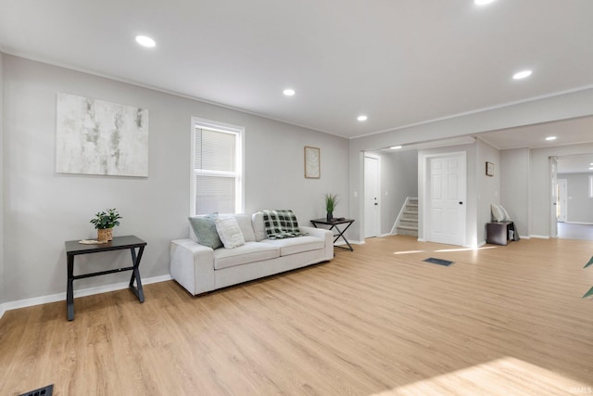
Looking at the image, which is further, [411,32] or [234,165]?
[234,165]

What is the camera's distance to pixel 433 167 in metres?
6.19

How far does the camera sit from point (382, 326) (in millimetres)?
2236

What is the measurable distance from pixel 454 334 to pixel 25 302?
400cm

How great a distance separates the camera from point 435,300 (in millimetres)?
2795

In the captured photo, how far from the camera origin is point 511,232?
627cm

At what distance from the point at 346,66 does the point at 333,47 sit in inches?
14.8

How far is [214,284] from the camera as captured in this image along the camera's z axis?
294 cm

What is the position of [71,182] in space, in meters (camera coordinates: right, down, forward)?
(-2.40, -0.17, 2.77)

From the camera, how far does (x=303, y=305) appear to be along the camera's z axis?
2674mm

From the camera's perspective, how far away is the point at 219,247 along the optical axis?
3.24 meters

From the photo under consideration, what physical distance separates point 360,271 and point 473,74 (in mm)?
2814

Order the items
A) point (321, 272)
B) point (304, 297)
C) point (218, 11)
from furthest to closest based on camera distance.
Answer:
point (321, 272) → point (304, 297) → point (218, 11)

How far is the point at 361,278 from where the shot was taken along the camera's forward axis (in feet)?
11.5

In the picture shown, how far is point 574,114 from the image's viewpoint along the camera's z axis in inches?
124

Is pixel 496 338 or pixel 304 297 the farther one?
pixel 304 297

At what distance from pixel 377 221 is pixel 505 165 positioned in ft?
12.2

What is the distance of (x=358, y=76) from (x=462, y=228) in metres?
4.47

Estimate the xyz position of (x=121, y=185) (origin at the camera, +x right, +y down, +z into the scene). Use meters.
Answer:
(-2.06, -0.15, 3.05)

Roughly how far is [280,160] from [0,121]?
329 cm

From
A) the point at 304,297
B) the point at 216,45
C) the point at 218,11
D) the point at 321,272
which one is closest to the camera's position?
the point at 218,11

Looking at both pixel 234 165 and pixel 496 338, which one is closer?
pixel 496 338

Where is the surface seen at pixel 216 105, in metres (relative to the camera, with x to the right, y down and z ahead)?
(-1.18, -1.37, 3.81)
